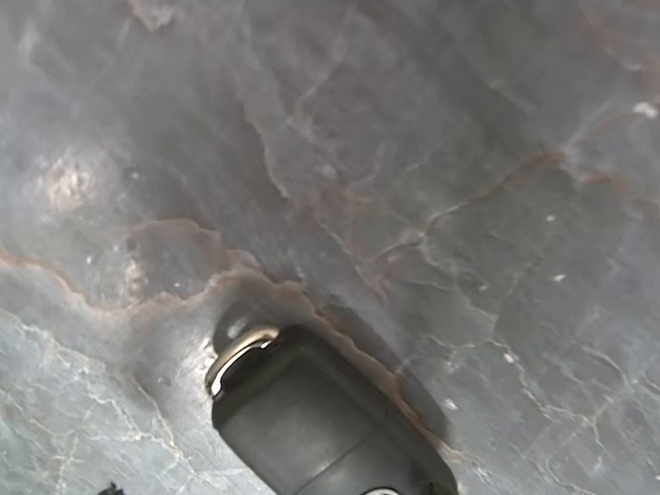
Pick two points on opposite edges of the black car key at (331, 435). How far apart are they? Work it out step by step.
Real size ≈ 3.4 cm
Edges: (278, 494), (377, 386)
Apparent size = sqrt((377 - 278)^2 + (494 - 386)^2) = 147 px
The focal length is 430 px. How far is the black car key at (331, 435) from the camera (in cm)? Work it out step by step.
Distance from the camera = focal length * real size / apparent size = 430 * 3.4 / 147 = 9.9 cm
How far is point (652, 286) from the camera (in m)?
0.105
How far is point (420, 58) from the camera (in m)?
0.087
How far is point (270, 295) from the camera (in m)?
0.104
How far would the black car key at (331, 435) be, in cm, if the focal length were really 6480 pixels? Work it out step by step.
Distance from the camera = focal length * real size / apparent size = 6480 * 3.4 / 147 = 149.9 cm
